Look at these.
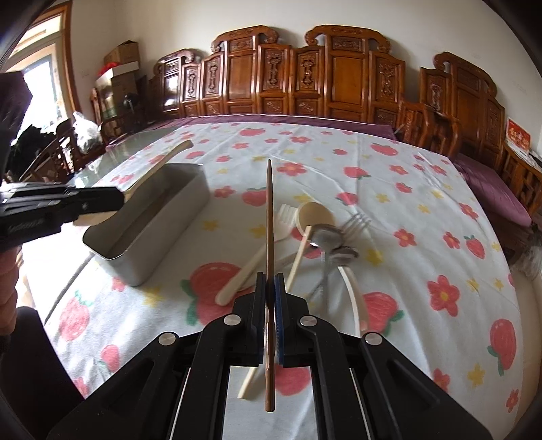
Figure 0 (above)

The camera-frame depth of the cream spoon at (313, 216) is 10.0 in.
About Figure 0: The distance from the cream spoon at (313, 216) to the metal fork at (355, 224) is 2.6 in.
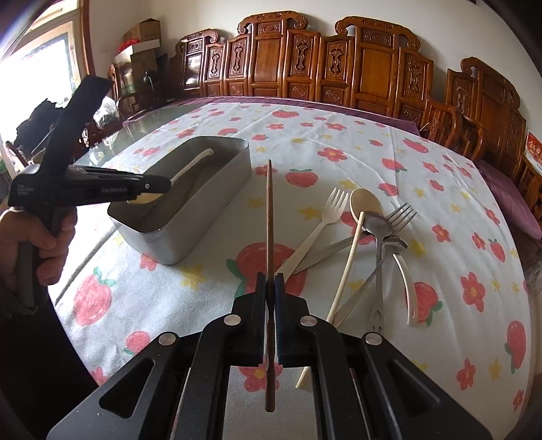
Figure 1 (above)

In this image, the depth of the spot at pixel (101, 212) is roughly 11.3 in.
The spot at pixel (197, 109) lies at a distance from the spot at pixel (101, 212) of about 22.7 in.
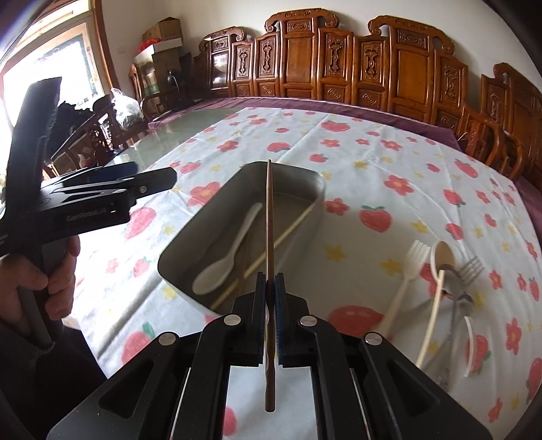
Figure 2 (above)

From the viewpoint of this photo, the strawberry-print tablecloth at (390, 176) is 12.9 in away.
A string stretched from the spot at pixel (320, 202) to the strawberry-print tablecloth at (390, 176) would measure 7.6 in.
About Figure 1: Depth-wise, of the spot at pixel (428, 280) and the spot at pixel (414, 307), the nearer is the spot at pixel (414, 307).
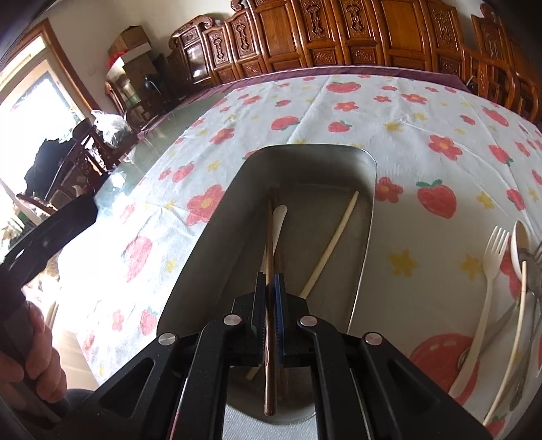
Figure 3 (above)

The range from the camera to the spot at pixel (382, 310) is 5.2 in.
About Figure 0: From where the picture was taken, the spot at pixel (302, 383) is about 5.4 in away.
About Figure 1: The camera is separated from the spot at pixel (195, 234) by 8.8 in.
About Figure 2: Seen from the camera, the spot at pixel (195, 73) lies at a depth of 56.8 in.
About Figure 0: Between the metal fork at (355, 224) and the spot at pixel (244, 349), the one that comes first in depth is the spot at pixel (244, 349).
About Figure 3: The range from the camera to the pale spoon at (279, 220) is 8.1 in.
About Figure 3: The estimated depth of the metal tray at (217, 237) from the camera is 6.8 in.
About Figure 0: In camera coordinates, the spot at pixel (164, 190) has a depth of 14.2 in.
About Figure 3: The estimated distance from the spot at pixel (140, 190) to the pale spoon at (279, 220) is 13.5 in.
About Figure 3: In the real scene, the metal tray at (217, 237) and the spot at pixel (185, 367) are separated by 4.7 in, point to point.
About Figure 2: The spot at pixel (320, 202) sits 9.4 in from the camera.
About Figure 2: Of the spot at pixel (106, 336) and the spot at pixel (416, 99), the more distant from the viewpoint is the spot at pixel (416, 99).
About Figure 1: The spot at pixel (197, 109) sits 26.6 in from the camera.
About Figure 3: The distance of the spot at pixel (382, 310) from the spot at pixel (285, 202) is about 5.6 in.
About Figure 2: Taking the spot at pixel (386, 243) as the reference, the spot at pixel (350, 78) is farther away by 26.6 in.
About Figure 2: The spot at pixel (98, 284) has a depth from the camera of 9.5 in.
